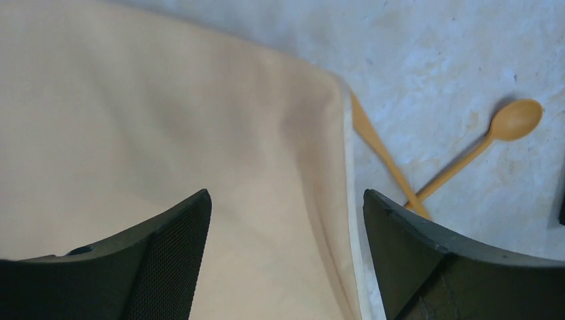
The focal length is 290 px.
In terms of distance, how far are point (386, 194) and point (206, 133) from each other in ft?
0.561

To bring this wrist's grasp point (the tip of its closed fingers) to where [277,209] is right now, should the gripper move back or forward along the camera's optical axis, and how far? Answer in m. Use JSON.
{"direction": "forward", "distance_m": 0.096}

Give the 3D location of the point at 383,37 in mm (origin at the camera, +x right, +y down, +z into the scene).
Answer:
(76, -97, 227)

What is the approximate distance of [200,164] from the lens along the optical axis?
21.8 centimetres

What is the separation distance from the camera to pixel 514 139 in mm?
279

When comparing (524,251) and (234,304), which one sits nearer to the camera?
(234,304)

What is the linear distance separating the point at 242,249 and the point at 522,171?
1.001 feet

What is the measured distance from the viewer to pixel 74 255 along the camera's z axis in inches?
2.70

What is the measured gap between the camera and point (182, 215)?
0.110 m

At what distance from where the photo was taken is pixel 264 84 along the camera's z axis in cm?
21.3

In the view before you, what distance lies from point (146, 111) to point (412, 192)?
0.236 metres

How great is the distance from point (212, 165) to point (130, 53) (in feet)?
0.303

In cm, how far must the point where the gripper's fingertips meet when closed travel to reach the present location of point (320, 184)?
10.4

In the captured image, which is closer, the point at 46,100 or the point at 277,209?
the point at 46,100

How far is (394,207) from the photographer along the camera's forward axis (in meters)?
0.116

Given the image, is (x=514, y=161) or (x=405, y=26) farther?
(x=514, y=161)

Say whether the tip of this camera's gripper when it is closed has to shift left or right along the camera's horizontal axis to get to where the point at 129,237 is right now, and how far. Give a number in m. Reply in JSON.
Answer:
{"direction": "left", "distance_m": 0.047}

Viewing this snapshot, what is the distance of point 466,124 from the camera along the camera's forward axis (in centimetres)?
27.0

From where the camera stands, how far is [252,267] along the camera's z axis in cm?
25.4

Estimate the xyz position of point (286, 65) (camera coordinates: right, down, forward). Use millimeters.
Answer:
(0, -71, 214)

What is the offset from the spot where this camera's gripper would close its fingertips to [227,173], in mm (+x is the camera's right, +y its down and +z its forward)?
(-47, -9, 76)

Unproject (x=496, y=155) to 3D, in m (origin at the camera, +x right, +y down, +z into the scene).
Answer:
(0.213, -0.004, 0.291)

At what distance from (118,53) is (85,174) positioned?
0.284ft

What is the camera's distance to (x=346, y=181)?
25.4cm

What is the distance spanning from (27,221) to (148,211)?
78 millimetres

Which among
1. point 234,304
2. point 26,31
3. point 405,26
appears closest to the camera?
point 26,31

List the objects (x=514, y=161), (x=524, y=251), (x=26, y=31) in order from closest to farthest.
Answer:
(x=26, y=31) < (x=514, y=161) < (x=524, y=251)
